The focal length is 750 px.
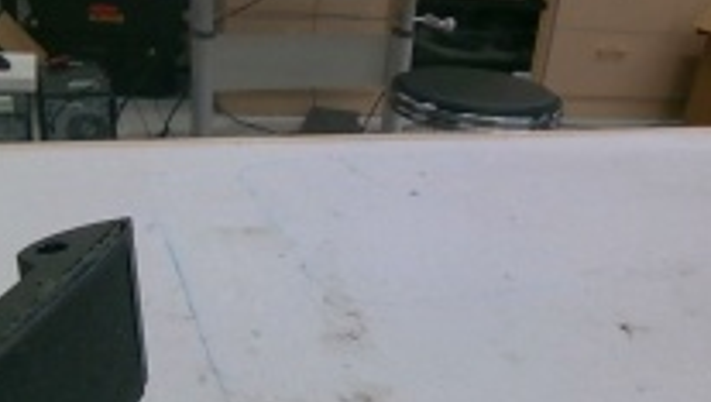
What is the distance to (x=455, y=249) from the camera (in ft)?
1.21

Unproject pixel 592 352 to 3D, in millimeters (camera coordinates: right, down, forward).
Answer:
(94, 60, 291)

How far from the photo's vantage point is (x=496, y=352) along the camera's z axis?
0.934 ft

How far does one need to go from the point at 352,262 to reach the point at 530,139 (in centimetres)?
26.1

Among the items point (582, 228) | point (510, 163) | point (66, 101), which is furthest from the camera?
point (66, 101)

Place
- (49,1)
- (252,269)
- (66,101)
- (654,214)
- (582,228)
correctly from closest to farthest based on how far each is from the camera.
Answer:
1. (252,269)
2. (582,228)
3. (654,214)
4. (66,101)
5. (49,1)

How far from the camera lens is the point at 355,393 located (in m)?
0.26

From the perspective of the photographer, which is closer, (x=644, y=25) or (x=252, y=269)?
(x=252, y=269)

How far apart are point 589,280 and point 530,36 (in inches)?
111.92

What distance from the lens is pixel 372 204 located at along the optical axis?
1.349 feet

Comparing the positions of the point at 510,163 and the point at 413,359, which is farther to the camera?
the point at 510,163

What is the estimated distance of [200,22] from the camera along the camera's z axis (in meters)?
1.84

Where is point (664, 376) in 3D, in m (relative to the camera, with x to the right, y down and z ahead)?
(0.118, 0.067, 0.279)

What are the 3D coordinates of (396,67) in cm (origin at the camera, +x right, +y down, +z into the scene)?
(12.0, -37.9, 213.4)

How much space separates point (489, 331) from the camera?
0.30 metres

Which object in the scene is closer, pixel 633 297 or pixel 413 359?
pixel 413 359

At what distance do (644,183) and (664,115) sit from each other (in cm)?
309.4

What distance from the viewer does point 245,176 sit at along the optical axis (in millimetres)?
430

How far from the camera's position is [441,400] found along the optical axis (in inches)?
10.05

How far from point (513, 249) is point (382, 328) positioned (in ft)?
0.35

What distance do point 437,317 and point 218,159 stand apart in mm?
201

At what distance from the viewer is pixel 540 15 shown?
9.845ft

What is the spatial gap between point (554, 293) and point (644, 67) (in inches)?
123.98
